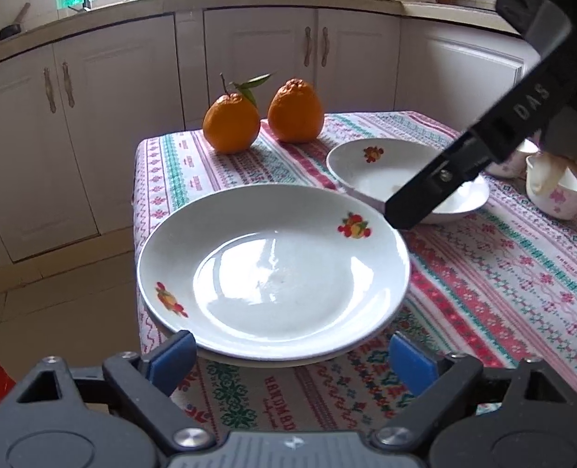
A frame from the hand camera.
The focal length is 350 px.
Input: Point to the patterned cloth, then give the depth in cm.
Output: x=507, y=276, 25.8 centimetres
